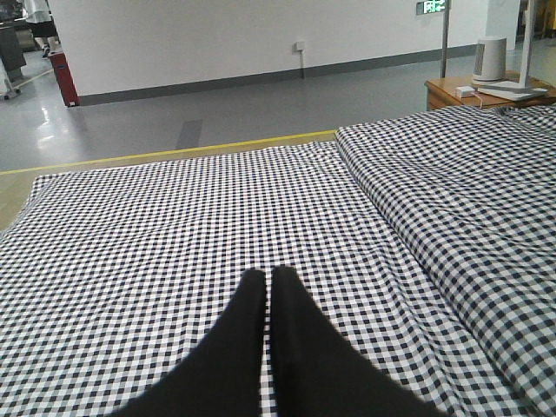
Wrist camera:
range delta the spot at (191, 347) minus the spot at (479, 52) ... -1.09 m
